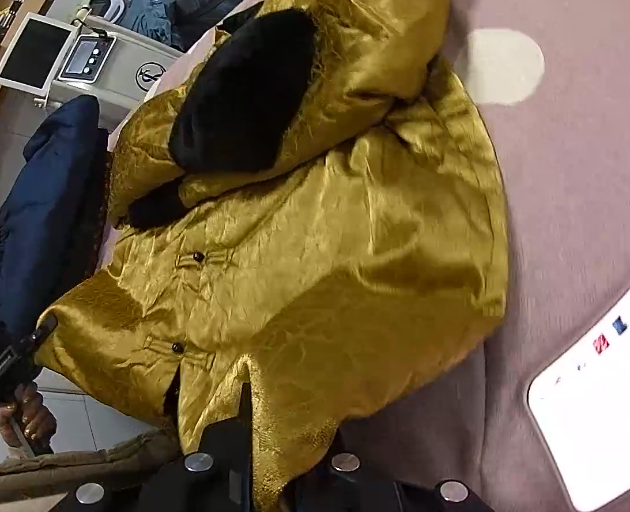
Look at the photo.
In the actual world, pixel column 217, row 480 is how far from pixel column 40, row 75?
A. 160.9 cm
B. 316.4 cm

A.

I'd like to know how much farther pixel column 274, row 185 is than pixel column 474, row 247 from where the camera is.
A. 28.3 cm
B. 8.4 cm
C. 51.9 cm
D. 15.5 cm

B.

Tell me how far into the scene pixel column 526, row 395 sits, measured from the camera.
A. 4.2 cm
B. 7.7 cm
C. 14.0 cm

C.

How far do you reckon pixel column 274, row 185 is from pixel column 474, row 247?
A. 28.8 cm
B. 13.8 cm

B.

